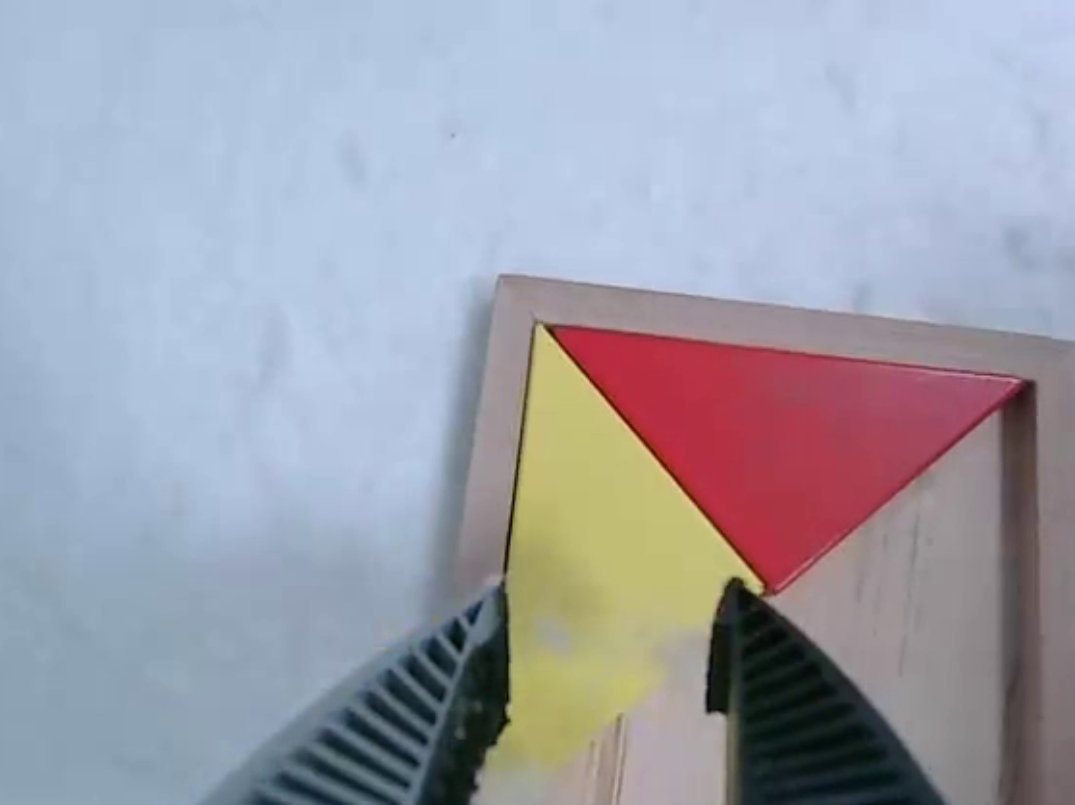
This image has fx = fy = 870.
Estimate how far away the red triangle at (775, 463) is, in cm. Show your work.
True size ≈ 4.7 cm
Edges: (763, 577), (788, 352)
Size in pixels = √((788 − 763)² + (577 − 352)²) = 226 px
Depth = focal length × true size ÷ size in pixels = 870 × 4.7 ÷ 226 = 18.1 cm
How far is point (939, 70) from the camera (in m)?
0.203
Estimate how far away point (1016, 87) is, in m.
0.203
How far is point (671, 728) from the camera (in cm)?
16.6
